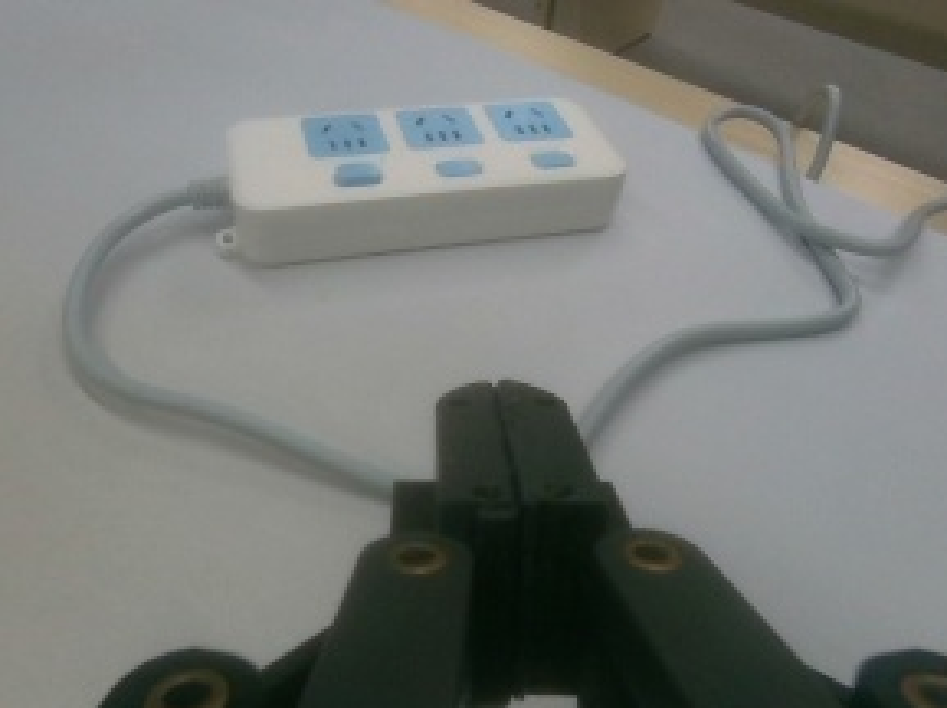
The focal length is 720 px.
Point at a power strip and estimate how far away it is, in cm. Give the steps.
Position in the image: (378, 181)
Opposite edges: (230, 195), (621, 160)
Apparent size = √((621 - 230)² + (195 - 160)²) = 393 px
Real size ≈ 16.5 cm
Distance from the camera = focal length · real size / apparent size = 720 · 16.5 / 393 = 30.2 cm
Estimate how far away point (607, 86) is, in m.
0.453
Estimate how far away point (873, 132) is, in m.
1.687
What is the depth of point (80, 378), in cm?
24.9
